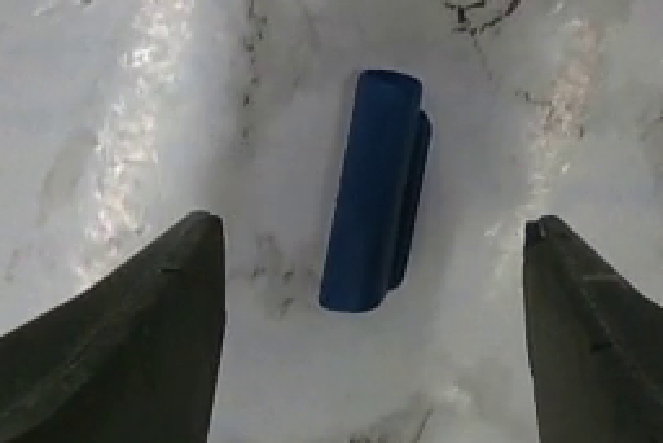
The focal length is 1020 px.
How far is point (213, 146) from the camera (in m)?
0.176
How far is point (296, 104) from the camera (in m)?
0.175
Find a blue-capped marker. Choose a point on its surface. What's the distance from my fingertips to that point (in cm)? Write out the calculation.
Where the fingertips would meet: at (375, 241), depth ≈ 14.9 cm
Blue-capped marker: at (387, 154), depth ≈ 17.0 cm
Ahead = object depth - fingertip depth = 17.0 - 14.9 = 2.1 cm
Right of the fingertips ≈ 0.1 cm
Down from the fingertips ≈ -1.2 cm
Straight-line distance = √(ahead² + right² + down²) = √(2.1² + 0.1² + (-1.2)²) = 2.4 cm
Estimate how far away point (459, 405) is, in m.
0.194
